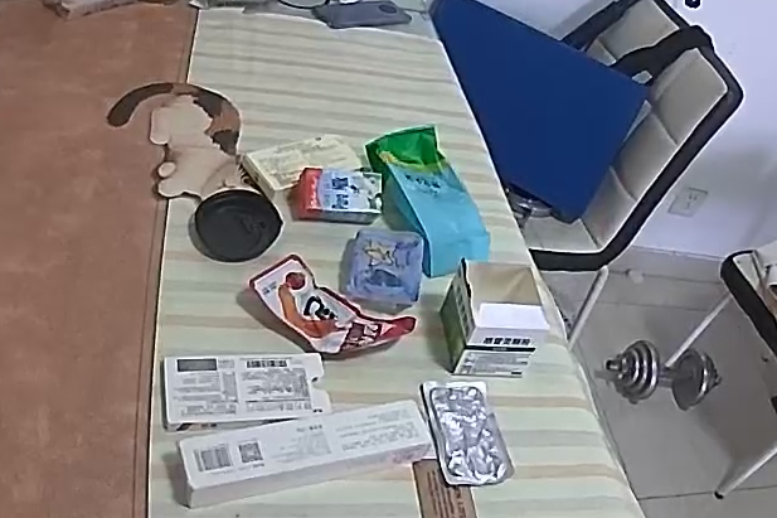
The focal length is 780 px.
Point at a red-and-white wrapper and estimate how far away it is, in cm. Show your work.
Location: (321, 308)
Edges: (253, 276), (387, 346)
Size in the image = sqrt((387 - 253)**2 + (346 - 276)**2) = 151 px
True size ~ 15.3 cm
Distance = focal length * true size / size in the image = 780 * 15.3 / 151 = 79.0 cm
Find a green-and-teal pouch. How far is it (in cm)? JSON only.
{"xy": [427, 198], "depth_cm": 85.4}
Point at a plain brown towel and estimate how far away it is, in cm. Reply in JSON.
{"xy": [14, 318], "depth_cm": 62.7}
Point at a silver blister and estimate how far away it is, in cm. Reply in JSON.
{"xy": [466, 435], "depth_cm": 72.2}
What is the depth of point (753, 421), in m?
2.048
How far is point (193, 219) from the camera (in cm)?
77.6
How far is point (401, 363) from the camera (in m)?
0.753
